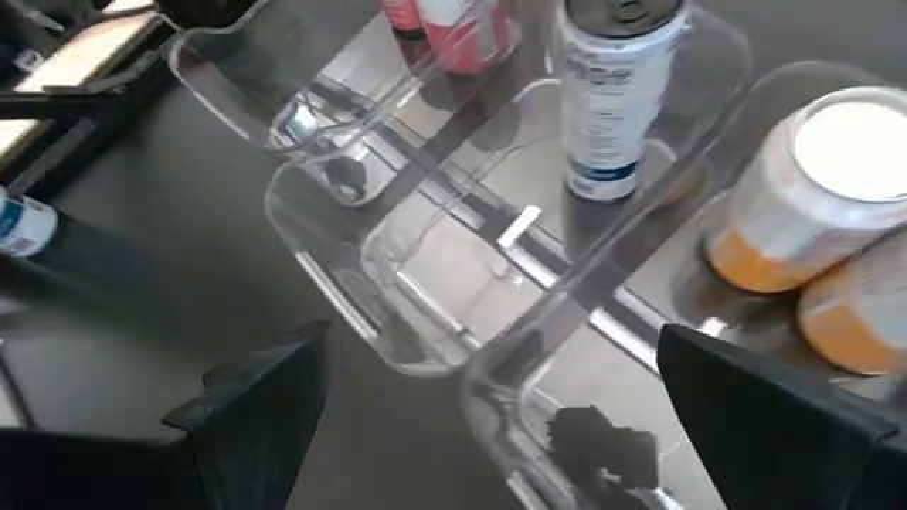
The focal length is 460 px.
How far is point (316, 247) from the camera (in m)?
0.29
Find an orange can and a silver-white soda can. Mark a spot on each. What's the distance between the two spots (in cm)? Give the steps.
Orange can: pixel (817, 199), depth ≈ 19.4 cm
Silver-white soda can: pixel (618, 34), depth ≈ 19.9 cm
Offset across the image ≈ 11.0 cm
Depth offset = 19.9 − 19.4 = 0.5 cm
Total distance = √(offset across the image² + depth offset²) = √(11.0² + 0.5²) = 11.0 cm
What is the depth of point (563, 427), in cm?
29.7
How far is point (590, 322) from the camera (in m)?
0.32
